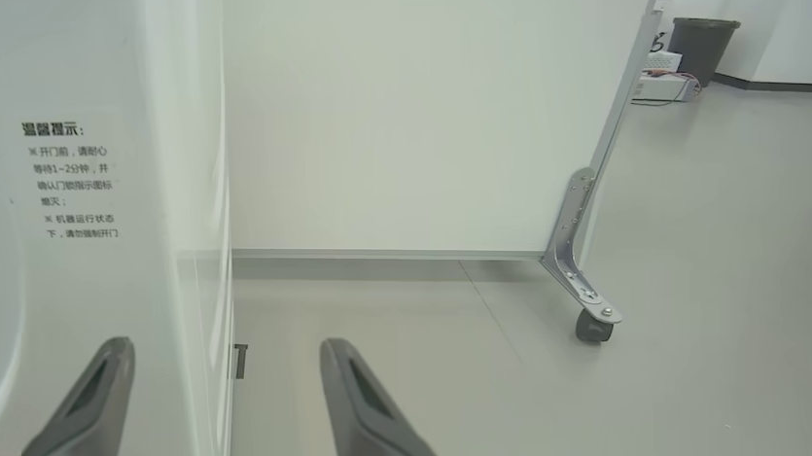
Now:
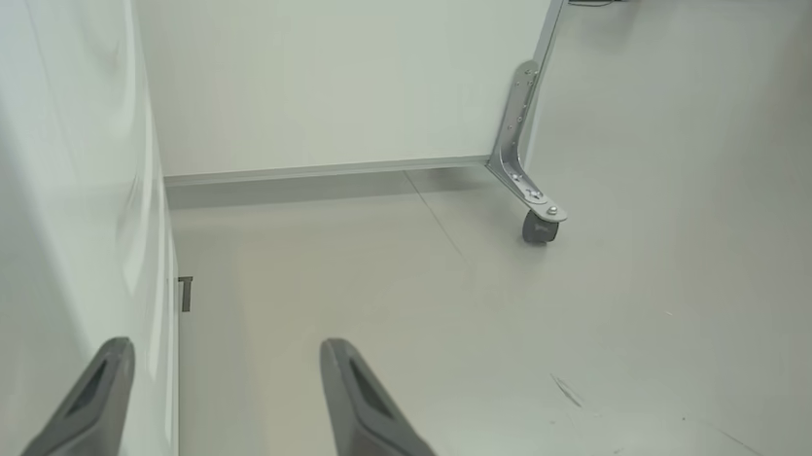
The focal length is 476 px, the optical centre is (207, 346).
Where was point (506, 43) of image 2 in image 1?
[563, 152]
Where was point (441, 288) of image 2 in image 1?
[492, 378]
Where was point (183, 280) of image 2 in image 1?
[239, 347]
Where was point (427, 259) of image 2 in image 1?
[479, 347]
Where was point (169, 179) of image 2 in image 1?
[237, 251]
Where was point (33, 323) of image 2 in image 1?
[152, 400]
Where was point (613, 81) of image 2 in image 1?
[670, 183]
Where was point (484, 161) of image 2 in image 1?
[539, 257]
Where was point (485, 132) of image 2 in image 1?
[540, 230]
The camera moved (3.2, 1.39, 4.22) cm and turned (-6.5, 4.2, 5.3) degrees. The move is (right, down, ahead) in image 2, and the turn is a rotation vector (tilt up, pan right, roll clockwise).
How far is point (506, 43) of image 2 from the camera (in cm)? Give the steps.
Same point in image 1: (563, 152)
Lens distortion: too large to triangulate
Depth by eye ≈ 73.1 cm
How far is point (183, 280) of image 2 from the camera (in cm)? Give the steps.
Same point in image 1: (239, 347)
Lens distortion: small
Without the rotation = (239, 347) rotated by (6.5, -4.2, -5.3) degrees = (202, 292)
Parallax in x = 202 - 183 = 19 px
Pixels from centre = 202 - 207 = -5 px
Depth = (focal length · move right - pixels from centre · move ahead) / parallax = (476 · 3.2 - (-5) · 4.22) / 19 = (1523.2 - (-21.1)) / 19 = 1544.3 / 19 = 81.3 cm
